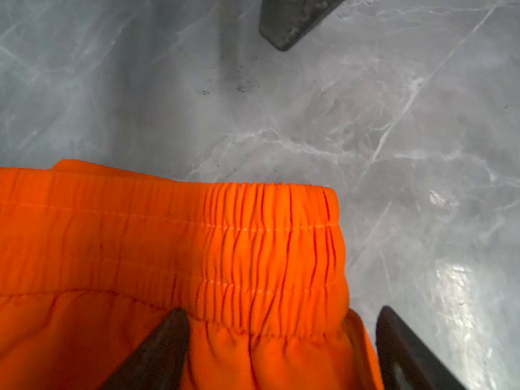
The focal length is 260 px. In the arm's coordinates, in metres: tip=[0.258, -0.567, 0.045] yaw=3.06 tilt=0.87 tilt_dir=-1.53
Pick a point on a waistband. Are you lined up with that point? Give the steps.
Waistband: at (269, 245)
Where the gripper would land if it went straight down: (281, 323)
Gap right in the picture ≈ -0.002 m
Gap up in the picture ≈ 0.023 m
Picture right, in the arm's axes = (cos(yaw), sin(yaw)) = (cos(3.06), sin(3.06)) = (-0.997, 0.082)
Picture up, in the arm's axes = (-sin(yaw), cos(yaw)) = (-0.082, -0.997)
Move = gap right × picture right + gap up × picture up = -0.002 × (-0.997, 0.082) + 0.023 × (-0.082, -0.997) = (0.000, -0.023) m
Goal = tip + move = (0.258, -0.567) + (0.000, -0.023) = (0.258, -0.590) m
Distance to move = √(0.000² + (-0.023)²) = 0.023 m
Lined up (within 0.02 m)? 0.023 ≥ 0.02, so no
